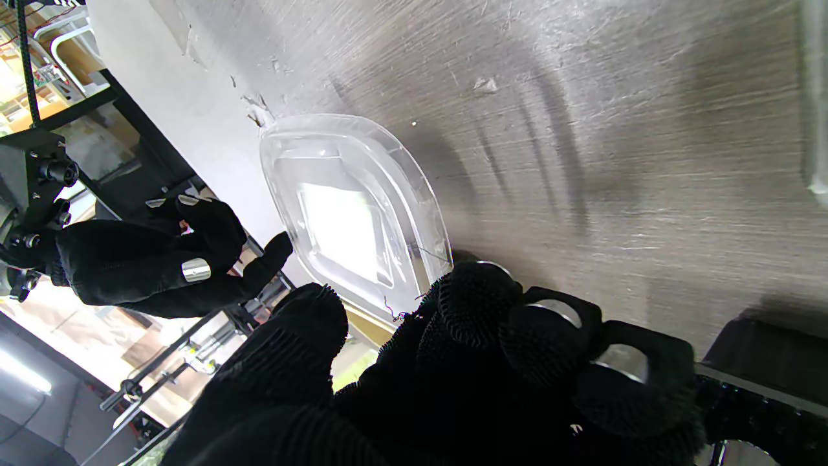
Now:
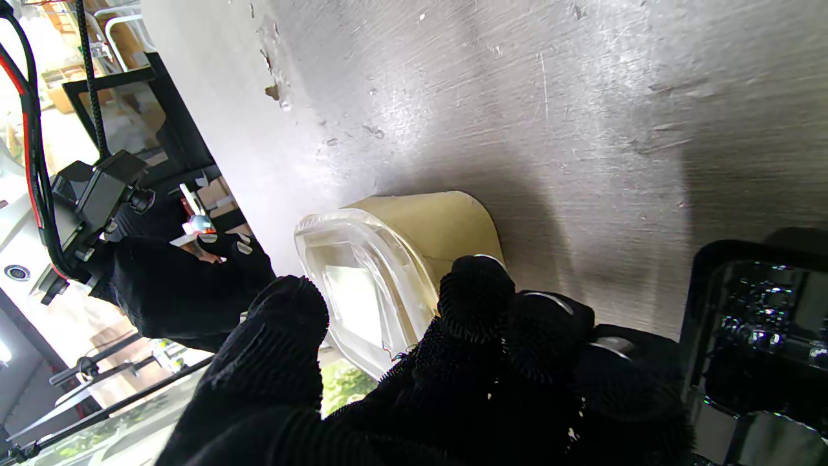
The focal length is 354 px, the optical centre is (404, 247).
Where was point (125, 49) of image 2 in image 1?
[78, 70]
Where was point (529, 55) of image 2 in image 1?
[515, 172]
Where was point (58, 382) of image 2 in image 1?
[109, 407]
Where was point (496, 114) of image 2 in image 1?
[492, 204]
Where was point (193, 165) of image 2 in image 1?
[179, 178]
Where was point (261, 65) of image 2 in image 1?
[251, 125]
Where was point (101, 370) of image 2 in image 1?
[145, 388]
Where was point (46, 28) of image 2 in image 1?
out of view
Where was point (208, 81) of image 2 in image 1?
[193, 127]
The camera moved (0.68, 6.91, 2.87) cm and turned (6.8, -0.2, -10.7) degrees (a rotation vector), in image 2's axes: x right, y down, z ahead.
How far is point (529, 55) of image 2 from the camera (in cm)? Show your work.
In image 1: (515, 172)
Lens distortion: small
With the camera's turn undone = (515, 172) rotated by (-6.8, 0.2, 10.7) degrees = (523, 236)
Disparity in y = 236 - 55 = 181 px
Pixels from centre = 236 - 247 = -11 px
Depth = (focal length × move down - pixels from centre × move ahead) / disparity = (354 × 6.91 - (-11) × 2.87) / 181 = (2446.14 - (-31.57)) / 181 = 2477.71 / 181 = 13.7 cm
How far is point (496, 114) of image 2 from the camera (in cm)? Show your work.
In image 1: (492, 204)
Lens distortion: small
With the camera's turn undone = (492, 204) rotated by (-6.8, 0.2, 10.7) degrees = (495, 263)
Disparity in y = 263 - 114 = 149 px
Pixels from centre = 263 - 247 = 16 px
Depth = (focal length × move down - pixels from centre × move ahead) / disparity = (354 × 6.91 - 16 × 2.87) / 149 = (2446.14 - 45.92) / 149 = 2400.22 / 149 = 16.1 cm
